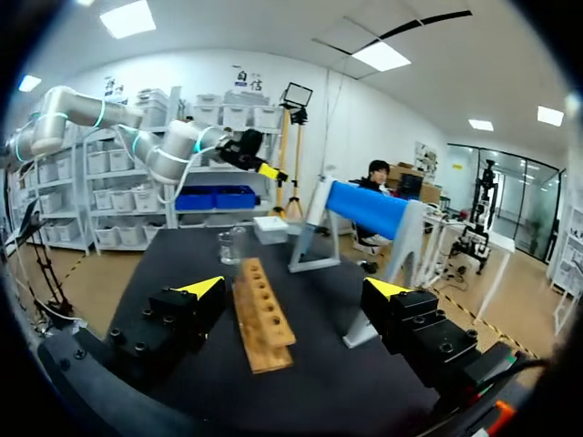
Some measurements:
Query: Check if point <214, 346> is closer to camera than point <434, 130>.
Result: yes
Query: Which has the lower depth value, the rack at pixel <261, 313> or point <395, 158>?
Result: The rack at pixel <261, 313> is nearer.
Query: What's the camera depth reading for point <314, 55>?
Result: Roughly 2.03 m.
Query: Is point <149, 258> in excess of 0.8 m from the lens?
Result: no
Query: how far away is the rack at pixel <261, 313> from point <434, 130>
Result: ~5.55 m
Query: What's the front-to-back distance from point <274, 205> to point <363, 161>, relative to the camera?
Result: 0.88 m farther.
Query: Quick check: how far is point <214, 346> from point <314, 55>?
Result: They're about 3.04 m apart.
